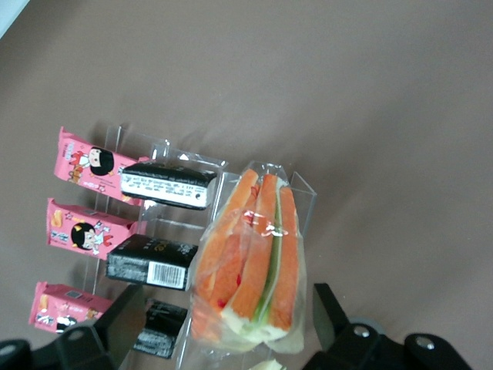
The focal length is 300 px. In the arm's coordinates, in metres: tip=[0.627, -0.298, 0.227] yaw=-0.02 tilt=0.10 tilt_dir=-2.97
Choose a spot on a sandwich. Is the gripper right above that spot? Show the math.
Sandwich: pixel (250, 263)
Spot straight below the gripper: (231, 287)
Offset right in the picture ≈ 0.011 m
Offset up in the picture ≈ 0.014 m
Picture right, in the arm's axes = (cos(yaw), sin(yaw)) = (cos(-0.02), sin(-0.02)) = (1.000, -0.020)
Picture up, in the arm's axes = (-sin(yaw), cos(yaw)) = (0.020, 1.000)
Move = offset right · picture right + offset up · picture up = 0.011 · (1.000, -0.020) + 0.014 · (0.020, 1.000) = (0.011, 0.014) m
Target = tip + move = (0.627, -0.298) + (0.011, 0.014) = (0.638, -0.284) m
Distance to move = √(0.011² + 0.014²) = 0.018 m
Lined up (within 0.02 m)? 0.018 < 0.02, so yes
